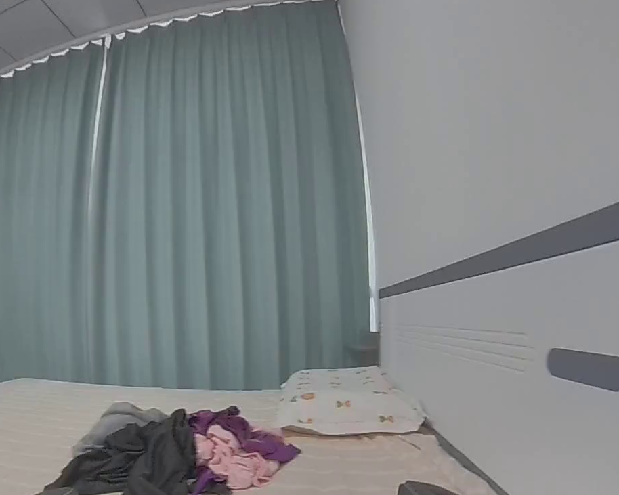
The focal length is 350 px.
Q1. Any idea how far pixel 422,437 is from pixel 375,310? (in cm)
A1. 107.9 centimetres.

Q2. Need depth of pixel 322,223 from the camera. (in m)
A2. 2.011 metres.

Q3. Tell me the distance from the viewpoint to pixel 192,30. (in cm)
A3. 225.5 centimetres.

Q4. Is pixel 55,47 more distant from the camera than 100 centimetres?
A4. Yes.

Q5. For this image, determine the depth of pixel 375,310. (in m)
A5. 1.900 metres.

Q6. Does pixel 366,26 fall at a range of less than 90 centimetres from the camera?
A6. No.

